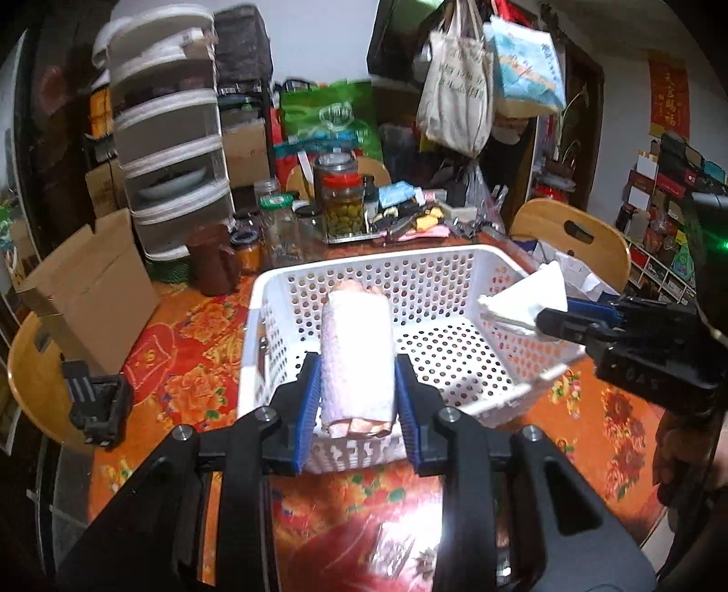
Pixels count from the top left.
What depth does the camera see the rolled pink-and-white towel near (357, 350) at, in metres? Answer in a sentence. The rolled pink-and-white towel near (357, 350) has a depth from the camera of 0.114 metres.
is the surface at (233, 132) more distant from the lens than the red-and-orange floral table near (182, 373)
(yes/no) Yes.
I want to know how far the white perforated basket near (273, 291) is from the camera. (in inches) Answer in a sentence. From the viewpoint of this photo, the white perforated basket near (273, 291) is 12.0 inches away.
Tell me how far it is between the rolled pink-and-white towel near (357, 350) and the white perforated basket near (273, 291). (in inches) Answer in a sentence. Measured point to point, the rolled pink-and-white towel near (357, 350) and the white perforated basket near (273, 291) are 8.4 inches apart.
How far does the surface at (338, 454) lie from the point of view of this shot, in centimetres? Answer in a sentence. The surface at (338, 454) lies at roughly 17.9 centimetres from the camera.
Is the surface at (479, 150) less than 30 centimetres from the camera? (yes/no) No.
